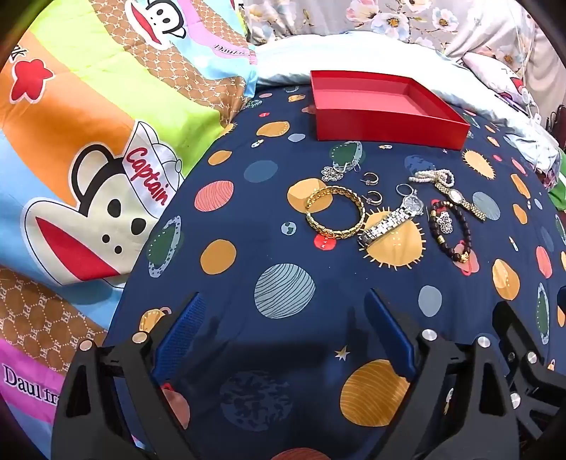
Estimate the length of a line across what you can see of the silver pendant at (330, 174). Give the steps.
Real span ≈ 2.5 cm
Edges: (321, 174), (343, 174)
Apparent span = 343 - 321 = 22 px
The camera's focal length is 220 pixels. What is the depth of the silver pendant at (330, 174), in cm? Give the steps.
Distance = focal length * real span / apparent span = 220 * 2.5 / 22 = 25.0 cm
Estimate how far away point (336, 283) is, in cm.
16.0
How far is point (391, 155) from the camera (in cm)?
24.2
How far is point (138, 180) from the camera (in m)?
0.217
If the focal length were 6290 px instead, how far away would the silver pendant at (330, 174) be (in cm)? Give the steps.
Distance = focal length * real span / apparent span = 6290 * 2.5 / 22 = 714.8 cm
